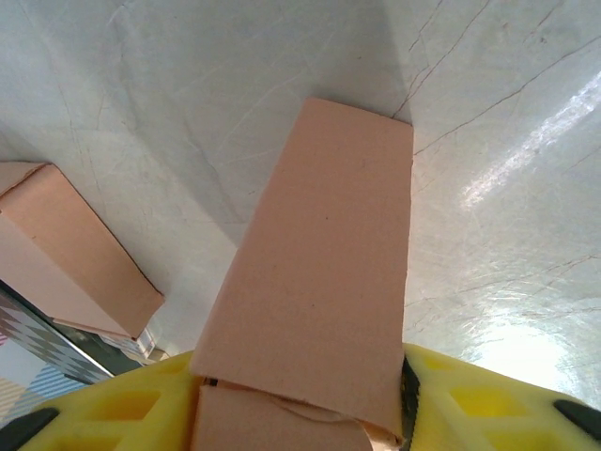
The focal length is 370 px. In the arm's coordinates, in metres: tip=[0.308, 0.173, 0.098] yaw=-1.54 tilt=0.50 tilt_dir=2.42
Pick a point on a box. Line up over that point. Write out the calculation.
Box: pixel (63, 260)
Spot straight below the gripper: (376, 164)
Error right in the image ~ -0.184 m
Error up in the image ~ -0.094 m
Image right, in the arm's axes = (cos(yaw), sin(yaw)) = (cos(-1.54), sin(-1.54)) = (0.031, -1.000)
Image up, in the arm's axes = (-sin(yaw), cos(yaw)) = (1.000, 0.031)
Move = error right * image right + error up * image up = -0.184 * (0.031, -1.000) + (-0.094) * (1.000, 0.031) = (-0.100, 0.181) m
New position = tip + move = (0.308, 0.173) + (-0.100, 0.181) = (0.208, 0.354) m
Distance to move = sqrt((-0.100)**2 + 0.181**2) = 0.207 m
Lined up before the move (within 0.02 m)? 0.207 >= 0.02, so no
